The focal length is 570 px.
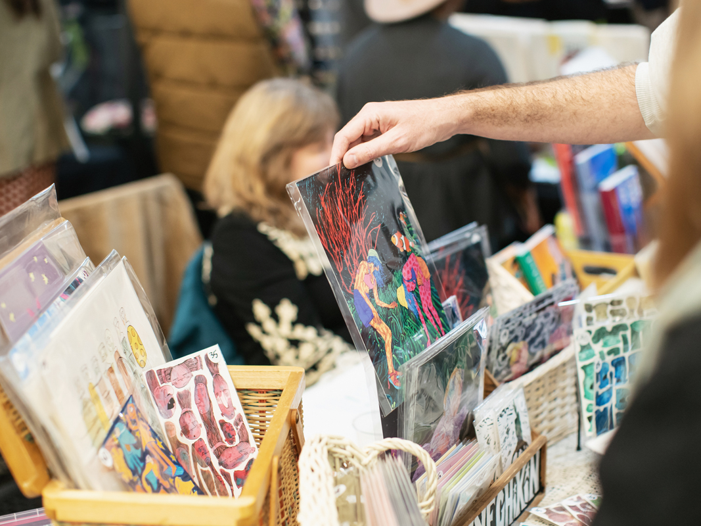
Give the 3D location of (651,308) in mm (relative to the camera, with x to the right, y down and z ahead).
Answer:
(464, 70, 866)

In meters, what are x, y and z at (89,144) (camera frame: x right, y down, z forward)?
(-1.26, -0.57, 2.77)

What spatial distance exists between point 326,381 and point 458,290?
1.02ft

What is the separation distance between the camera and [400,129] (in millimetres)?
792

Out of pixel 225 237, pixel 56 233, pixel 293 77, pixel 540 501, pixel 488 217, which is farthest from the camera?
pixel 293 77

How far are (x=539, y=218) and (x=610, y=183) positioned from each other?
721mm

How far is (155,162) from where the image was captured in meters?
2.75

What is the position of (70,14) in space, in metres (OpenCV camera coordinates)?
(-1.40, -1.24, 2.87)

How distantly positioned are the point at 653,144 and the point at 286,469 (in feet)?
3.98

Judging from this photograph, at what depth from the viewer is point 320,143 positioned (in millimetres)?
1667

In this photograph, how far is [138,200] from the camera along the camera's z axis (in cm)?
199

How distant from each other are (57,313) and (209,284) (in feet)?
3.19

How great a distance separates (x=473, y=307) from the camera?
40.0 inches

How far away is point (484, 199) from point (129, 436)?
1689 millimetres

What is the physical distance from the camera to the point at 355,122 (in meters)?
0.78

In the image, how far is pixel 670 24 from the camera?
87cm

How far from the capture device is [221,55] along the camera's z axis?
2.25 meters

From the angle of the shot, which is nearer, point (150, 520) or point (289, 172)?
point (150, 520)

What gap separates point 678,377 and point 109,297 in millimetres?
554

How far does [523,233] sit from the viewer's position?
7.78 feet

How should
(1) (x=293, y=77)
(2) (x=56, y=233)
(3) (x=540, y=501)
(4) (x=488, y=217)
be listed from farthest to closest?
(1) (x=293, y=77) > (4) (x=488, y=217) > (3) (x=540, y=501) > (2) (x=56, y=233)

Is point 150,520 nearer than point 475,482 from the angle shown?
Yes
